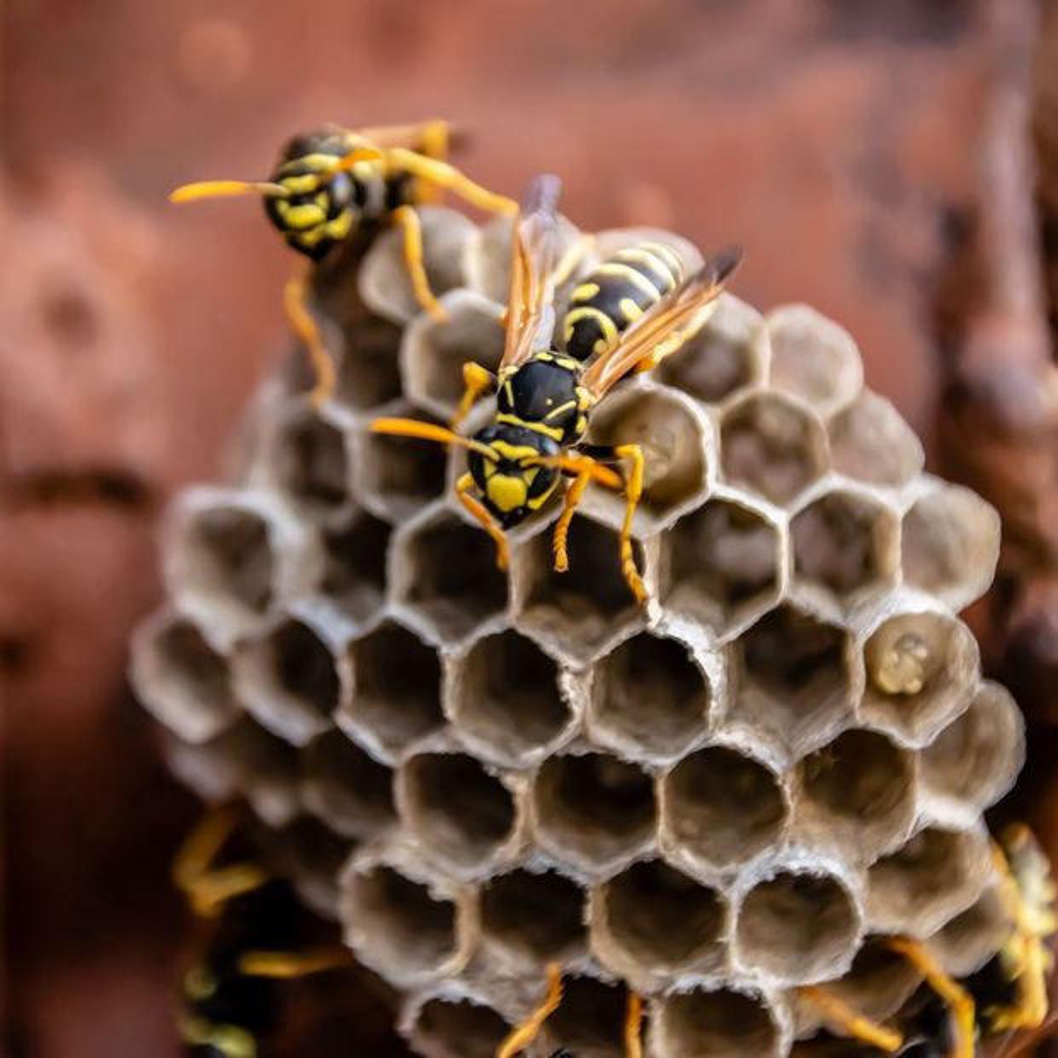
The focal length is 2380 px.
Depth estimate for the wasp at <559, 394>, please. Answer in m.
0.089 meters.

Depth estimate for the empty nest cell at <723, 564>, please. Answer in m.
0.096 meters.

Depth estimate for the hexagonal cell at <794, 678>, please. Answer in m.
0.096 meters.

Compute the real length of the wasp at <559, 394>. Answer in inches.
0.6 inches.

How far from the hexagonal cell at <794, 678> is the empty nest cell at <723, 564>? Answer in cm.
0.5 centimeters.

